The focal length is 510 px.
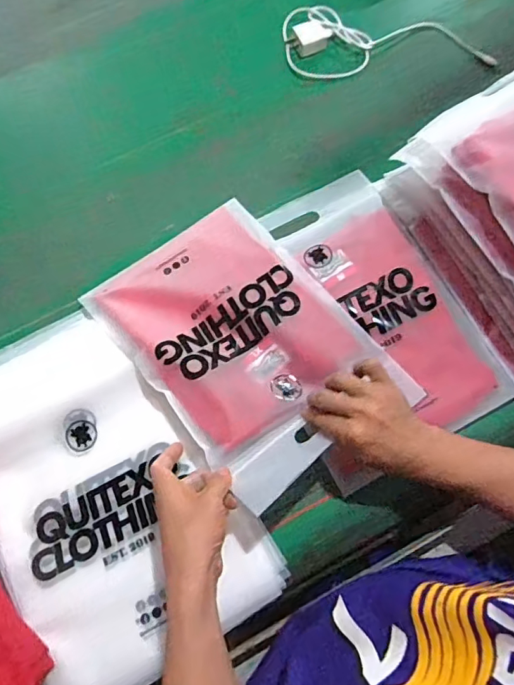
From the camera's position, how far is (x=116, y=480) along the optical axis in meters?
0.573

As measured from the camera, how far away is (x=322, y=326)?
23.32 inches

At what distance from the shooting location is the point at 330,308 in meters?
0.602

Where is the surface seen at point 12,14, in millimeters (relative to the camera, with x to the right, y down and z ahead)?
(-484, -649, 1029)

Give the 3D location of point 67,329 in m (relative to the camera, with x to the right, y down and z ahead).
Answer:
(-0.242, -0.016, 0.649)

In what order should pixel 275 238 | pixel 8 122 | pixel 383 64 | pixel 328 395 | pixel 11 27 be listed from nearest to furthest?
pixel 328 395
pixel 275 238
pixel 383 64
pixel 8 122
pixel 11 27

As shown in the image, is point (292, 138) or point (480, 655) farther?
point (292, 138)

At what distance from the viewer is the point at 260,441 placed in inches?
21.08

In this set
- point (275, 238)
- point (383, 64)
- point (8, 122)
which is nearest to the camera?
point (275, 238)

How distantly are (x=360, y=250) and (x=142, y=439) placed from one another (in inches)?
13.90

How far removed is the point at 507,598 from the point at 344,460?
26.7cm

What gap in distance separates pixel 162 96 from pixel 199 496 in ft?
2.364

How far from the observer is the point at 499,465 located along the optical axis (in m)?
0.473

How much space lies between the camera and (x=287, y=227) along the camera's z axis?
0.681 meters

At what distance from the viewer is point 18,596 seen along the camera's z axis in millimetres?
536

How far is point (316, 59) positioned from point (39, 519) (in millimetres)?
740

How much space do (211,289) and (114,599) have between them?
366 mm

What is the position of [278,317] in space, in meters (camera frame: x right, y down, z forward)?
(0.025, -0.029, 0.595)

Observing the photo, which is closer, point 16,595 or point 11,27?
point 16,595

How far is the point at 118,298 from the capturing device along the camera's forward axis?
62.2cm

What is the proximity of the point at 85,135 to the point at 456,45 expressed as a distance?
2.008 feet

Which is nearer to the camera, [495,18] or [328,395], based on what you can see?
[328,395]

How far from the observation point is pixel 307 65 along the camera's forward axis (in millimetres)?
779
